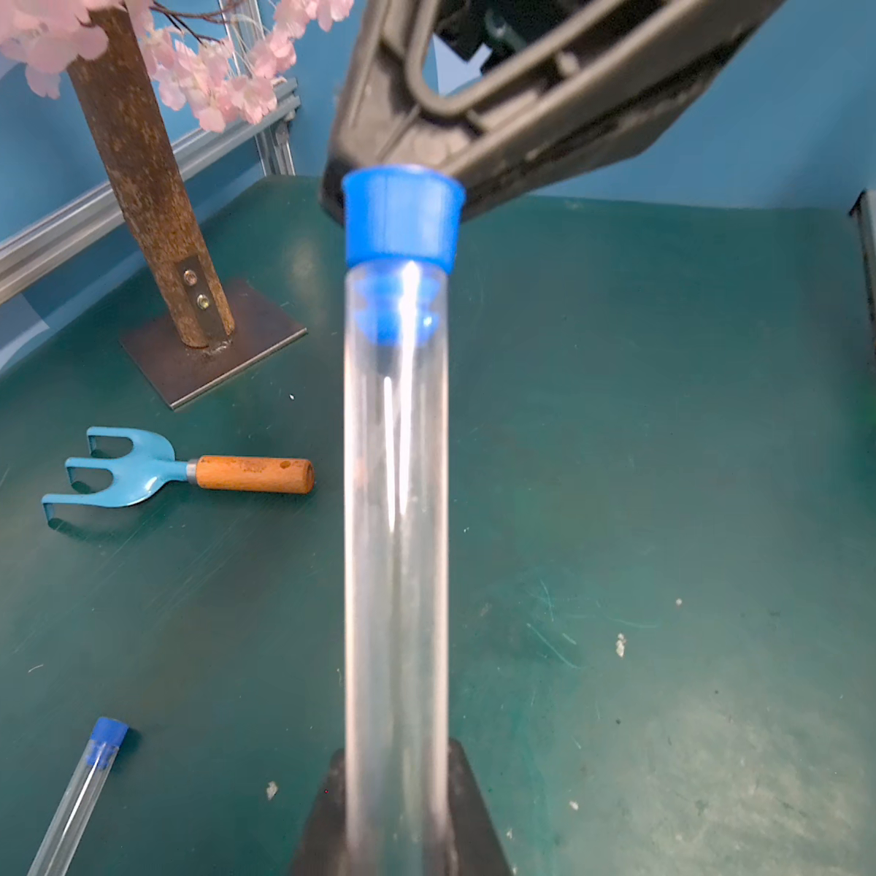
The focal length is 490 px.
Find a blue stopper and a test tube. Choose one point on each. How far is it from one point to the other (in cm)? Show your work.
Blue stopper: pixel (391, 214), depth: about 6.1 cm
Test tube: pixel (406, 837), depth: about 6.4 cm
Difference across the image: about 7.5 cm
Depth difference = 6.4 - 6.1 = 0.3 cm
Total distance = sqrt(difference across the image^2 + depth difference^2) = sqrt(7.5^2 + 0.3^2) = 7.5 cm
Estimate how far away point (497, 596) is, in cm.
27.4
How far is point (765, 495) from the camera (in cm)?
29.5
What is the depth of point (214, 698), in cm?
25.7
